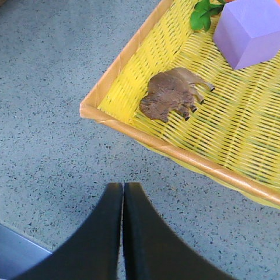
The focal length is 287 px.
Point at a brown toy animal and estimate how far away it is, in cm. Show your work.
Location: (171, 94)
Edge pixels: (149, 81), (195, 110)
Apparent size = sqrt((195 - 149)**2 + (110 - 81)**2) = 54 px
Real size ~ 6.0 cm
Distance = focal length * real size / apparent size = 287 * 6.0 / 54 = 31.9 cm
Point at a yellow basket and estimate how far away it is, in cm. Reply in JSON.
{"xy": [171, 153], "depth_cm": 24.1}
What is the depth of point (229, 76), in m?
0.365
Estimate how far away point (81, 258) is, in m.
0.064
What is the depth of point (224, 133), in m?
0.318
